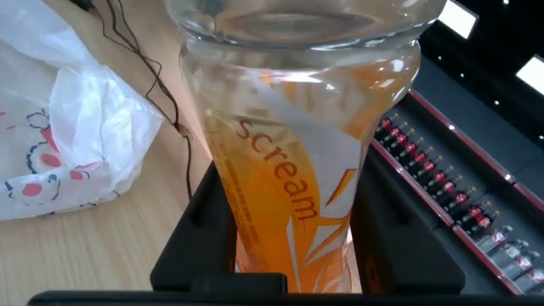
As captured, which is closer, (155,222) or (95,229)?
(95,229)

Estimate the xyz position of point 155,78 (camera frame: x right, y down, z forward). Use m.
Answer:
(-0.257, -0.173, 0.614)

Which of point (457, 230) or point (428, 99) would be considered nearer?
point (457, 230)

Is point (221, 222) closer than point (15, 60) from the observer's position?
Yes

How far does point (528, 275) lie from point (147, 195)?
2.106 m

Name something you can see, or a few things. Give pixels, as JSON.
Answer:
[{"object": "bottle", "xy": [297, 170]}]

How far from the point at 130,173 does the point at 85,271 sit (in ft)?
0.337

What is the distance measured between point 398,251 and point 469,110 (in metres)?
2.312

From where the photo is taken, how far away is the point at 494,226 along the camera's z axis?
1.660 metres

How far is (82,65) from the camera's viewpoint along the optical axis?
345 millimetres

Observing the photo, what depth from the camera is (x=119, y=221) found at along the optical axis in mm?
277

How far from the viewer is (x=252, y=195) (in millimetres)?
78

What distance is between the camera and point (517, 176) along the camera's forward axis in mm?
1677

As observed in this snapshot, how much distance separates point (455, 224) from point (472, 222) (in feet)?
0.399

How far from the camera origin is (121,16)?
73.5cm

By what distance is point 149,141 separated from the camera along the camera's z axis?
1.052ft

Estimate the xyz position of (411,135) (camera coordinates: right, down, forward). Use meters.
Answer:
(0.990, -0.145, 1.930)

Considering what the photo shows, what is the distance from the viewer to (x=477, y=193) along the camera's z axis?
5.687 feet
